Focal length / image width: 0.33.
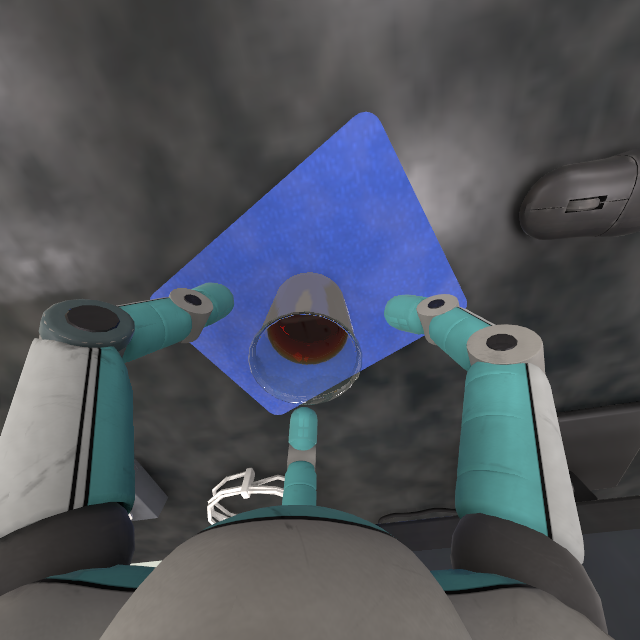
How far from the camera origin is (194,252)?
220mm

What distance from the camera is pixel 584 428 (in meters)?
0.310

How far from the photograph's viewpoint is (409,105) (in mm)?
174

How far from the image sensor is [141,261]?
0.731 feet

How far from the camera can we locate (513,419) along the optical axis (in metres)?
0.062

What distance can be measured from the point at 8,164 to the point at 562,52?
0.414 m

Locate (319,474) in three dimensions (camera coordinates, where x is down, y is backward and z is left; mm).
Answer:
(239, -371, 1)

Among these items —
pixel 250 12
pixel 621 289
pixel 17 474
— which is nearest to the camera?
pixel 17 474

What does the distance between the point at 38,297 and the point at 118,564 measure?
31.8cm

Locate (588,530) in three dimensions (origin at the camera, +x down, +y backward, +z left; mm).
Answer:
(205, -234, -262)

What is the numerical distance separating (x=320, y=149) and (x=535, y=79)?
157 mm

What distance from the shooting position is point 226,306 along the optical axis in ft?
0.449

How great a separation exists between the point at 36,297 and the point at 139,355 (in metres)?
0.260

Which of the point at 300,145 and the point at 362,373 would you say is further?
the point at 362,373

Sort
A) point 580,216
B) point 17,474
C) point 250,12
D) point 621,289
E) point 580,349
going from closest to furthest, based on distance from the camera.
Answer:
point 17,474, point 250,12, point 580,216, point 621,289, point 580,349

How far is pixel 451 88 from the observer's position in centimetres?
17.1

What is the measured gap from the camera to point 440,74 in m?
0.167

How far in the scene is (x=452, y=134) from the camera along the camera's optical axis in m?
0.182

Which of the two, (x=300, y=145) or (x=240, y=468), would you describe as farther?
(x=240, y=468)

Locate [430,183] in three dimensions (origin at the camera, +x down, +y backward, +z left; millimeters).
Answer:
(-112, -197, -91)

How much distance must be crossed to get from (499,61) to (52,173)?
343 millimetres

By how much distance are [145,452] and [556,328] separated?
1.784 ft

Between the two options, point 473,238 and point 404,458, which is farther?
point 404,458
